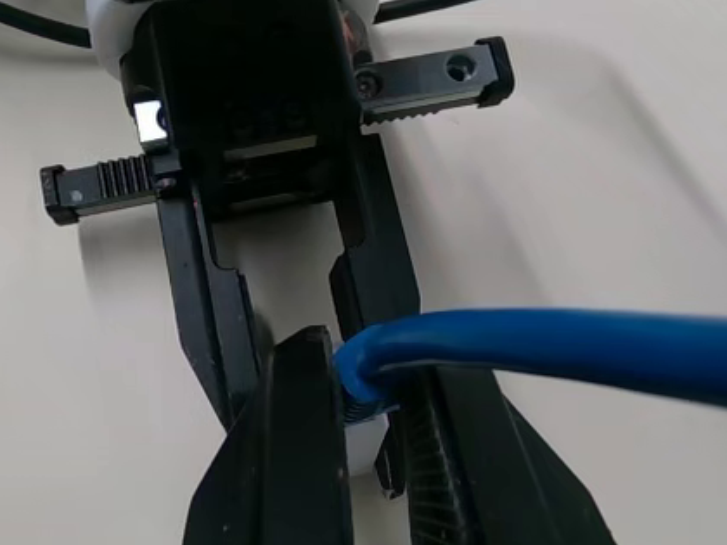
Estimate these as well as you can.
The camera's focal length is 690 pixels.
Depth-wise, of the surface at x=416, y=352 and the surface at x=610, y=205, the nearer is the surface at x=416, y=352.
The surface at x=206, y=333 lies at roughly 12.9 cm from the camera.
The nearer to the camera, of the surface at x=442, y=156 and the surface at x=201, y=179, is the surface at x=201, y=179.
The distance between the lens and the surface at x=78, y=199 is 14.2 cm.
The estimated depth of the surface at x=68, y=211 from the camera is 14.4 cm.
